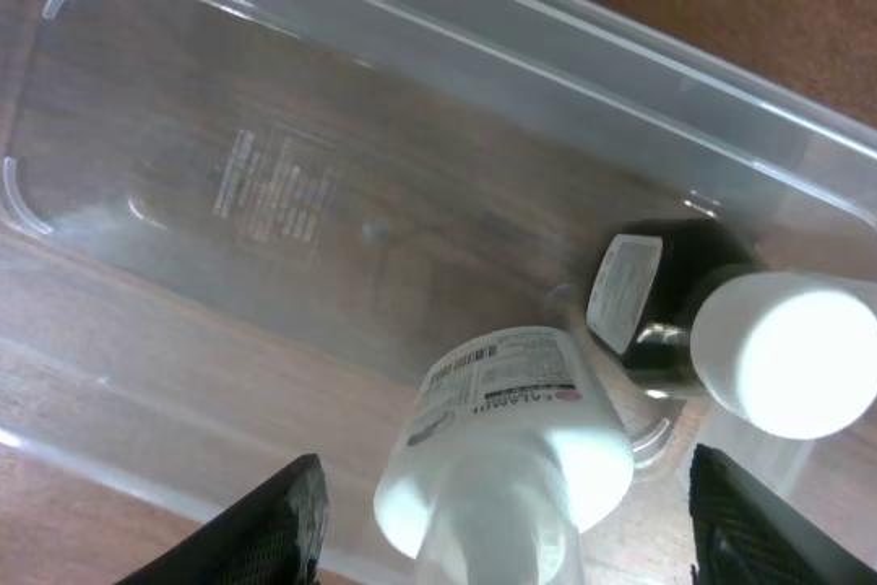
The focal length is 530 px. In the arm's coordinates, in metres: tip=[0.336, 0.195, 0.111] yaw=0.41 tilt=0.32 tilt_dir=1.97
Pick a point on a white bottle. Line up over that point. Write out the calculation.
White bottle: at (509, 473)
Where the gripper would land: (486, 427)
Error right in the image ≈ 0.005 m
Error up in the image ≈ -0.006 m
Image right, in the arm's axes = (cos(yaw), sin(yaw)) = (cos(0.41), sin(0.41)) = (0.917, 0.399)
Image up, in the arm's axes = (-sin(yaw), cos(yaw)) = (-0.399, 0.917)
Move = error right × image right + error up × image up = 0.005 × (0.917, 0.399) + (-0.006) × (-0.399, 0.917) = (0.007, -0.004) m
Target = tip + move = (0.336, 0.195) + (0.007, -0.004) = (0.343, 0.191) m
Length of the move = √(0.007² + (-0.004)²) = 0.008 m
Already lined up (within 0.02 m)? 0.008 < 0.02, so yes
